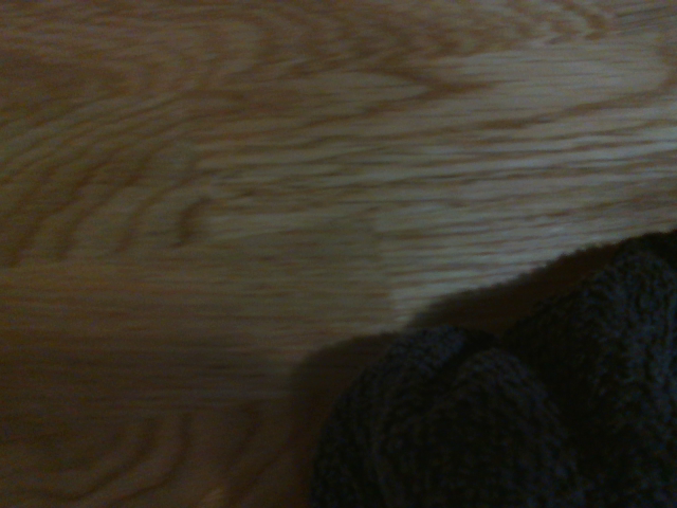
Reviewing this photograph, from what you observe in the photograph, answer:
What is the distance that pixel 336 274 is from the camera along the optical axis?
0.664ft

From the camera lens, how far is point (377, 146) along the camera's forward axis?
21.1cm

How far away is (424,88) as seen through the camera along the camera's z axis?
0.216 m

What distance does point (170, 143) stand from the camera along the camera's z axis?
20.9 cm

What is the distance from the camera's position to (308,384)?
0.196m

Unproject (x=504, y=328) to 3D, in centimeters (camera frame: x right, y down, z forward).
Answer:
(5.1, 2.5, 20.2)

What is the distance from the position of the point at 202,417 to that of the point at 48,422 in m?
0.045

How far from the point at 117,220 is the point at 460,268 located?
0.109 m

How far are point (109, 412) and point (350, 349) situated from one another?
0.242 ft

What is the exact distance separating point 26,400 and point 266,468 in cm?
7.3

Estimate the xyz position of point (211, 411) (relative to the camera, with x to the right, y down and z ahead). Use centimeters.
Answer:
(-3.9, 4.9, 19.3)

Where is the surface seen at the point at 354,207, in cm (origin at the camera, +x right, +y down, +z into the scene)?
(0.5, -1.3, 20.7)

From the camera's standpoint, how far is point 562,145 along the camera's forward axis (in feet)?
0.701

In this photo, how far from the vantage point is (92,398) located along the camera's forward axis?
19.2cm

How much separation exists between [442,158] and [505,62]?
0.133 ft

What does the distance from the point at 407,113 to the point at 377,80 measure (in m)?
0.015

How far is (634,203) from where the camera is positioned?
0.211 meters

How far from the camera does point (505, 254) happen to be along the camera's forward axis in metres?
0.206
